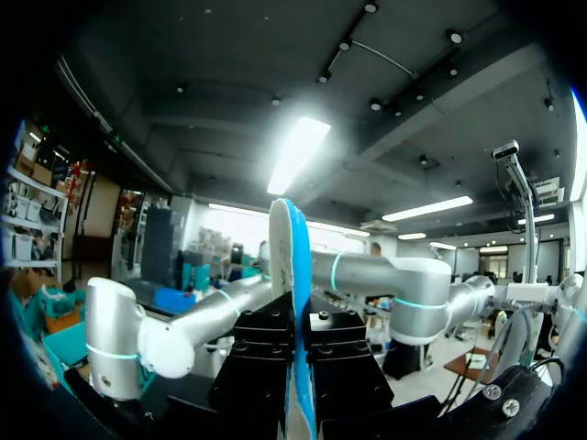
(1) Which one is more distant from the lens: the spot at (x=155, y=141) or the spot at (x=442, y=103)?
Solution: The spot at (x=155, y=141).
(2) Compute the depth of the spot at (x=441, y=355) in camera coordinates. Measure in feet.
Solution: 5.8 feet.
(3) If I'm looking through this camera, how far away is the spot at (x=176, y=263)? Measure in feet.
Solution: 5.4 feet.
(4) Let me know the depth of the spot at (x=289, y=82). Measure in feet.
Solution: 5.6 feet.
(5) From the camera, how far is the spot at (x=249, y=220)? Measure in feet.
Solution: 16.0 feet.
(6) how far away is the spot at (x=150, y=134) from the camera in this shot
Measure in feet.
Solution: 8.5 feet.
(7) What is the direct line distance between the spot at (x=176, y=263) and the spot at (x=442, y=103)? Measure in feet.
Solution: 9.5 feet.
